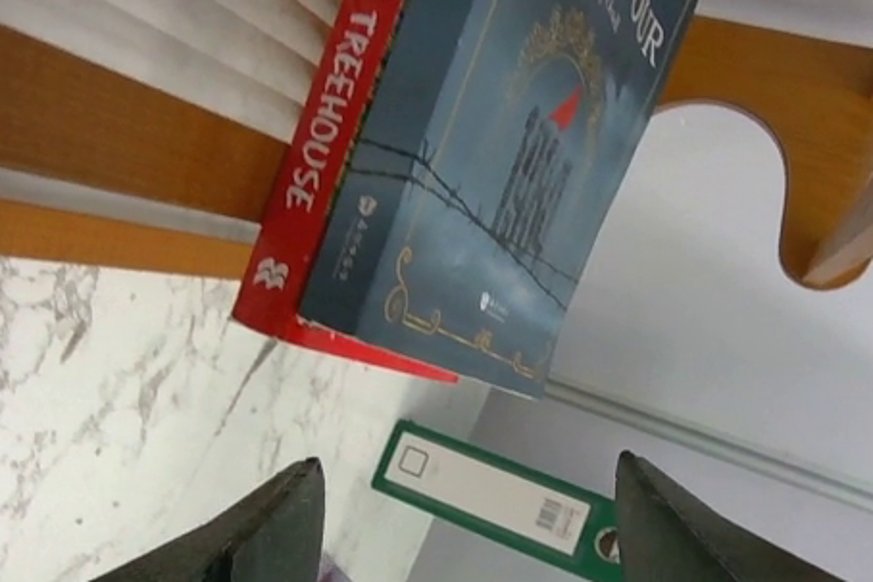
On the horizontal interval spanning the centers of the dark blue book @ column 539, row 33 and the red book @ column 304, row 206, which end, right or left, is the red book @ column 304, row 206 at?
A: left
B: right
A: left
If the wrist rolled 180 degrees so the camera is upside down, would the red book @ column 304, row 206 show up to the right or left of the dark blue book @ column 539, row 33?
A: left
B: right
B: right
